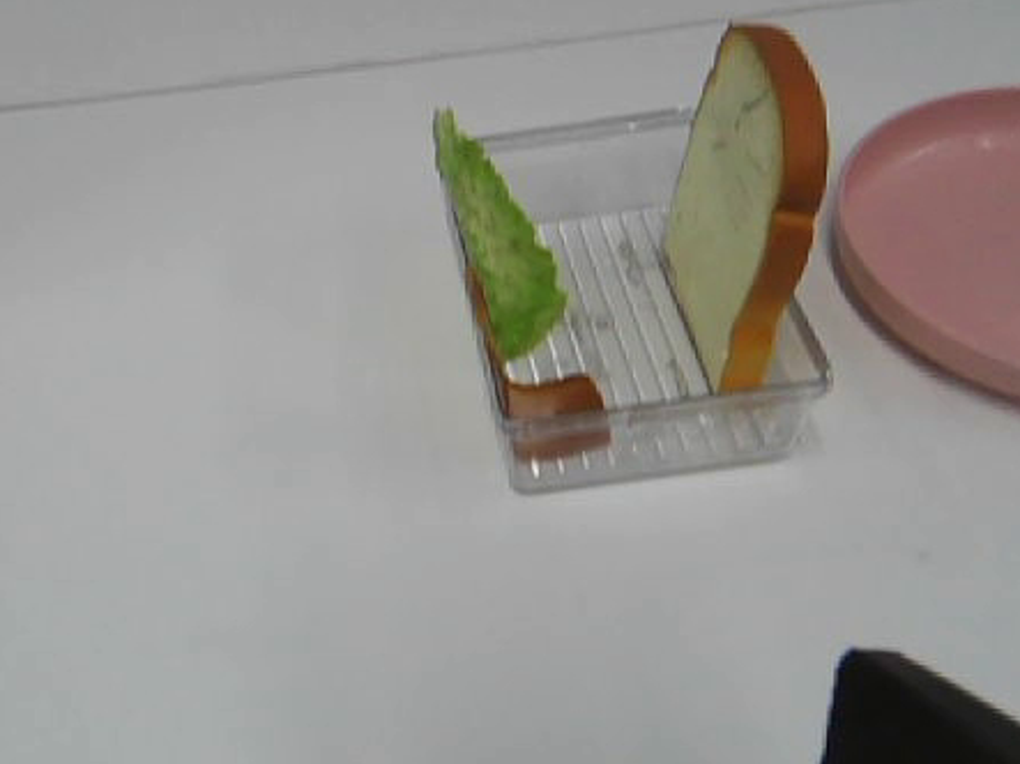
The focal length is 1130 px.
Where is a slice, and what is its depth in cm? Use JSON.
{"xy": [749, 187], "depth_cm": 45.5}
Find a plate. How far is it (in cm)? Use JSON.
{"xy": [979, 199], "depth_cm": 57.7}
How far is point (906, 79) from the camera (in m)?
0.655
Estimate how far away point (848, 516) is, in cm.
46.8
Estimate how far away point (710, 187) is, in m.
0.499
